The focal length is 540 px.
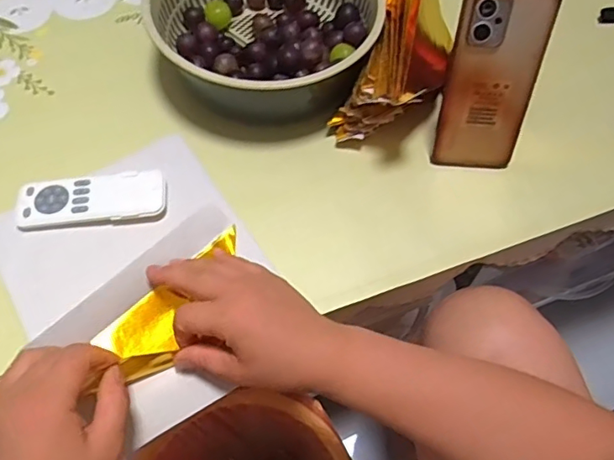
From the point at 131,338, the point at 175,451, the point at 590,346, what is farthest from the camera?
the point at 590,346

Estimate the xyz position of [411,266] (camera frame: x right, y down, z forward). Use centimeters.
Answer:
(9.7, 3.3, 48.8)

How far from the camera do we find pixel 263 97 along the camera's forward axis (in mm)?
536

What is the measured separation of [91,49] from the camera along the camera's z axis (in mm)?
593

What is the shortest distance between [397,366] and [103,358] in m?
0.21

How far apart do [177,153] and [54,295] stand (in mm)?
168

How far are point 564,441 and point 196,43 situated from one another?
48.5 cm

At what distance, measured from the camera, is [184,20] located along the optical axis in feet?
1.91

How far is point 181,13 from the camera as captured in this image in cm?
58.0

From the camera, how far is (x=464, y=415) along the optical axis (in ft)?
1.19

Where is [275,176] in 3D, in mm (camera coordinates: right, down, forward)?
(-29, -52, 526)

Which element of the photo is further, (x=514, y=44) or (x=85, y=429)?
(x=514, y=44)

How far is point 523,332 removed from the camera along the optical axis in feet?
1.45

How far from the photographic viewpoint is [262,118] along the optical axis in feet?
1.78

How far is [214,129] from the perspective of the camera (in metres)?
0.54

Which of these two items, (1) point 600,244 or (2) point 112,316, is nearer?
(2) point 112,316

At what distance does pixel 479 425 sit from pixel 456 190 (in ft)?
0.79

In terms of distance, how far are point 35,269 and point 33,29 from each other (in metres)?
0.30

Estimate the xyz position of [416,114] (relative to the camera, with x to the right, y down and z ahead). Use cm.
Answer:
(11.0, -11.5, 53.5)

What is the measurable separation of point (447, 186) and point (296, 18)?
0.816ft

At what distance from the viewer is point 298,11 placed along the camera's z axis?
1.948 ft

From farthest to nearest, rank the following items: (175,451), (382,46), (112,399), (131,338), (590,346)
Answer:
(590,346) > (175,451) > (382,46) > (131,338) > (112,399)

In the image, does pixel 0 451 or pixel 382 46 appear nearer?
pixel 0 451
